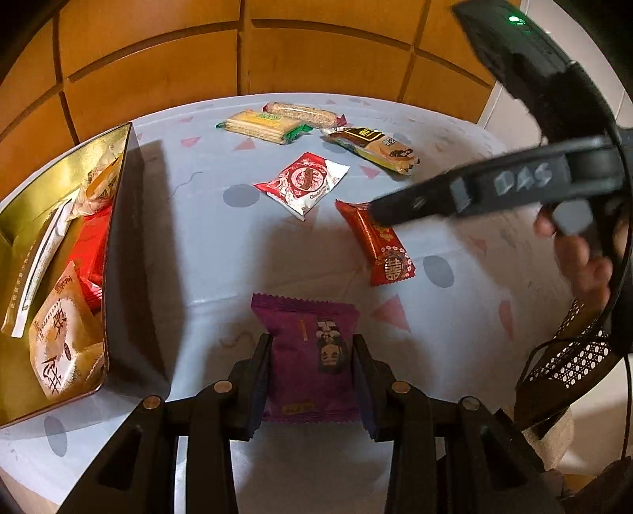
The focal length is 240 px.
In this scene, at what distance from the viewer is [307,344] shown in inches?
3.82

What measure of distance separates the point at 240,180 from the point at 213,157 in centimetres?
5.6

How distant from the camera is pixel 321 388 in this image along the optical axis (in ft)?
0.30

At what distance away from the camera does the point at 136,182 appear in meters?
0.16

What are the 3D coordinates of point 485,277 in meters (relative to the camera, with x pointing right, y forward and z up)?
(0.157, 0.178, -0.001)

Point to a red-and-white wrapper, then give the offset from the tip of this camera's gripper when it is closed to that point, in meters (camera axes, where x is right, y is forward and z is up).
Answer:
(304, 184), offset (-0.005, 0.054, 0.108)

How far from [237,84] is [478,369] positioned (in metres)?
0.56

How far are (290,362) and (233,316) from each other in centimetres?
5.3

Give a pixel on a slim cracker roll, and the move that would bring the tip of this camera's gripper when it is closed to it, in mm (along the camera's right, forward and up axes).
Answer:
(302, 112), offset (-11, 139, 250)

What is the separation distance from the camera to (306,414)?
8.8 centimetres

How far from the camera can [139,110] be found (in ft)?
0.99

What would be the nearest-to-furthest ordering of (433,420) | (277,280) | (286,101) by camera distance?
(433,420) < (277,280) < (286,101)

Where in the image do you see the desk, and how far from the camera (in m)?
[221,253], 0.154 m

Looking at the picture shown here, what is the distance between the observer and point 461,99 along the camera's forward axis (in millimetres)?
484

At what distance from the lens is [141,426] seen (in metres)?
0.05

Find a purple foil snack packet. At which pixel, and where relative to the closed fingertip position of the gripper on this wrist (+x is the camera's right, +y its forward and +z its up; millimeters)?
(312, 348), offset (1, -34, 5)

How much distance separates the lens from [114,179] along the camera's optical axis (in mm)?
146

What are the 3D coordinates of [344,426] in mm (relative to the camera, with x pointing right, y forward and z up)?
(17, 106, -76)

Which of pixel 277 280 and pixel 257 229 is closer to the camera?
pixel 277 280

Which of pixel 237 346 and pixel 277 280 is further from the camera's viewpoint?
pixel 277 280

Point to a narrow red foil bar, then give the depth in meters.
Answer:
[379,247], 0.155 meters

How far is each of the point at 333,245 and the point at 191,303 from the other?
0.10 metres
